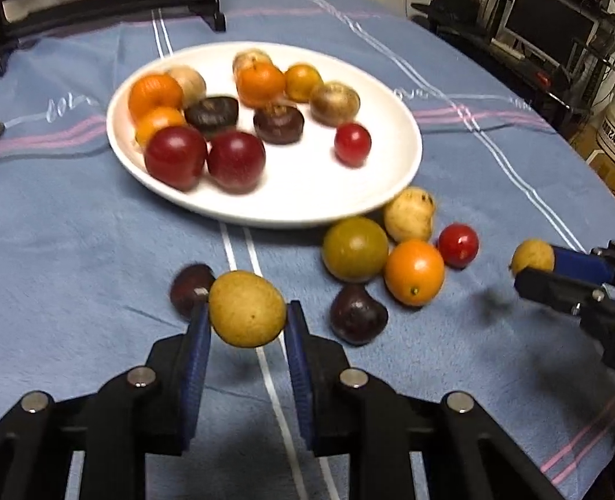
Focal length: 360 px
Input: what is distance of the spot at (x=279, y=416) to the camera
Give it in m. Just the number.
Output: 0.160
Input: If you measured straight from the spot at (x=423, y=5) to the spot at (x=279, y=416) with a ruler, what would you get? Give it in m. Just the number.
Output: 1.503
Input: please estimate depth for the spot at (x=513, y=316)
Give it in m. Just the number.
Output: 0.222
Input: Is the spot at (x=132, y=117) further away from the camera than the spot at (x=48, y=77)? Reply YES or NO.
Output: NO.
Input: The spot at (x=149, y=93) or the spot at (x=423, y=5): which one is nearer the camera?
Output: spot at (x=149, y=93)
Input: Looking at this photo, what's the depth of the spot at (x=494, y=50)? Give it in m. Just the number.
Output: 0.971
